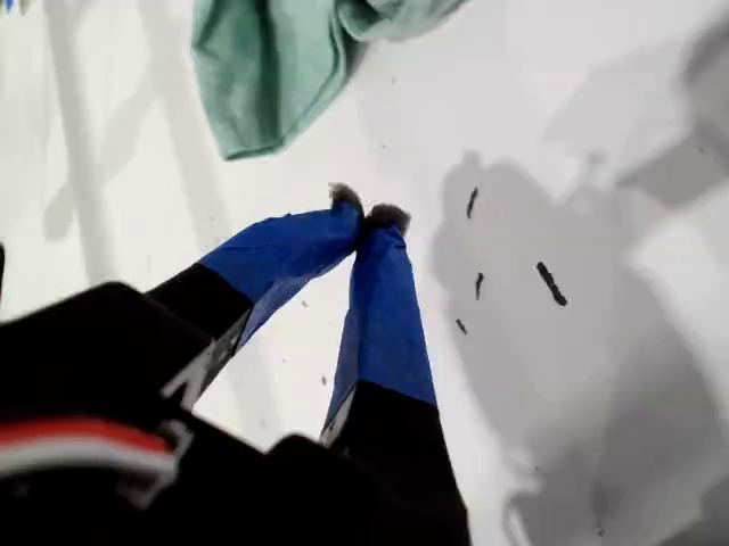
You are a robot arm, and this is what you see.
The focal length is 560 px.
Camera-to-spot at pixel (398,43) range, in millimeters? 219 millimeters
